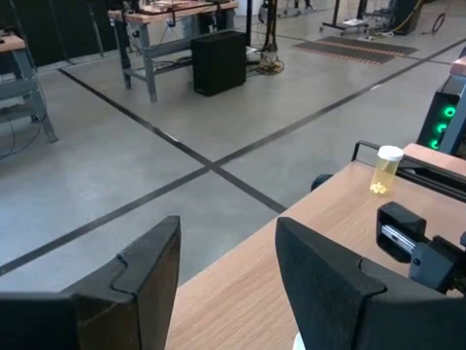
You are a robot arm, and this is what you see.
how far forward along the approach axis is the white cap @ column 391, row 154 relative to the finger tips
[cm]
27 cm
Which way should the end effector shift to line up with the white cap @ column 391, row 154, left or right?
right
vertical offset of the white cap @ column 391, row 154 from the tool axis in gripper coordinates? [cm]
5 cm down
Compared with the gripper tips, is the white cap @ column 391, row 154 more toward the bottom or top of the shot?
top
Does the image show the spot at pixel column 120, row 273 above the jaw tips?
no
